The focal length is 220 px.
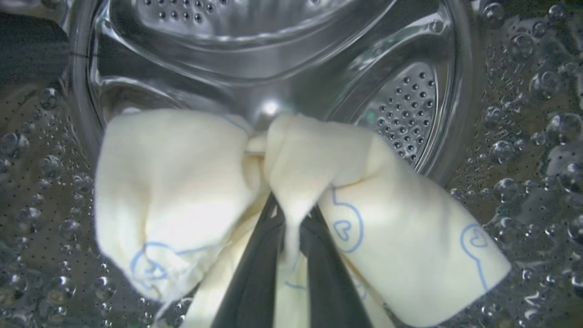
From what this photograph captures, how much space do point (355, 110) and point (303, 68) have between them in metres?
0.085

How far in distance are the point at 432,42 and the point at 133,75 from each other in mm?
360

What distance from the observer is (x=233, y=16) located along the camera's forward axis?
253 millimetres

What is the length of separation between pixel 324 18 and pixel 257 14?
0.077 meters

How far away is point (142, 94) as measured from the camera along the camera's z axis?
0.278 m

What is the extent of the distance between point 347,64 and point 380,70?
0.042m

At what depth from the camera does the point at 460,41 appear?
24.6cm

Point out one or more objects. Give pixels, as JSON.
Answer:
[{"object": "clothes", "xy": [181, 181]}]

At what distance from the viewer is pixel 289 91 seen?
0.910 feet

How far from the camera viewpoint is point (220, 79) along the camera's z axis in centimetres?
27.5

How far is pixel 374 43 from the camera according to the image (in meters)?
0.263

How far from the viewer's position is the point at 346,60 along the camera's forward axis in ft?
0.877

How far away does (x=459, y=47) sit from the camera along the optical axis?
248mm

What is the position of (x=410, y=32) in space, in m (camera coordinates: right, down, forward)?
(0.140, -0.147, 0.257)

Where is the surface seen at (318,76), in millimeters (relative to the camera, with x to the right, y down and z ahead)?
(34, -99, 272)
